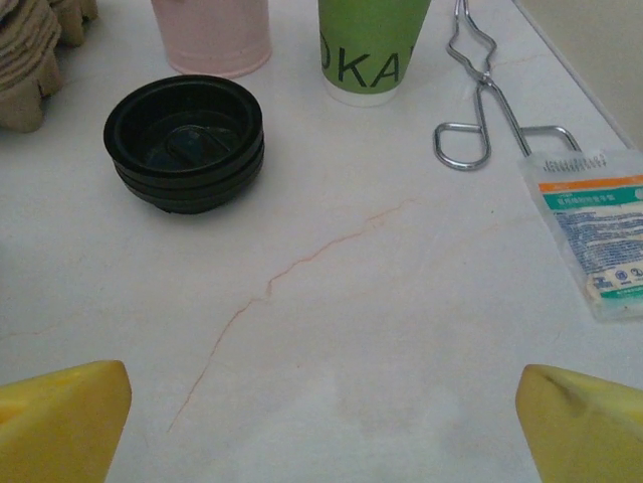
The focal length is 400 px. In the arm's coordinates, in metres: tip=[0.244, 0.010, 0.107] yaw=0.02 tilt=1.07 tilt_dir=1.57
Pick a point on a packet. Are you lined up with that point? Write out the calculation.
Packet: pixel (586, 193)
Where the gripper would land if it went straight down: (313, 443)
Offset right in the image ≈ 0.180 m
Offset up in the image ≈ 0.151 m
Image right, in the arm's axes = (cos(yaw), sin(yaw)) = (cos(0.02), sin(0.02)) = (1.000, 0.020)
Image up, in the arm's axes = (-sin(yaw), cos(yaw)) = (-0.020, 1.000)
Move = offset right × image right + offset up × image up = 0.180 × (1.000, 0.020) + 0.151 × (-0.020, 1.000) = (0.177, 0.155) m
Target = tip + move = (0.244, 0.010) + (0.177, 0.155) = (0.421, 0.165) m
Distance to move = √(0.177² + 0.155²) = 0.235 m
Lined up (within 0.02 m)? 0.235 ≥ 0.02, so no
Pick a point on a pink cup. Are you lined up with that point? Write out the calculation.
Pink cup: pixel (215, 37)
Where the gripper would land if it went straight down: (313, 443)
Offset right in the image ≈ -0.079 m
Offset up in the image ≈ 0.266 m
Image right, in the arm's axes = (cos(yaw), sin(yaw)) = (cos(0.02), sin(0.02)) = (1.000, 0.020)
Image up, in the arm's axes = (-sin(yaw), cos(yaw)) = (-0.020, 1.000)
Move = offset right × image right + offset up × image up = -0.079 × (1.000, 0.020) + 0.266 × (-0.020, 1.000) = (-0.084, 0.264) m
Target = tip + move = (0.244, 0.010) + (-0.084, 0.264) = (0.160, 0.274) m
Distance to move = √((-0.084)² + 0.264²) = 0.277 m
Lined up (within 0.02 m)? 0.277 ≥ 0.02, so no
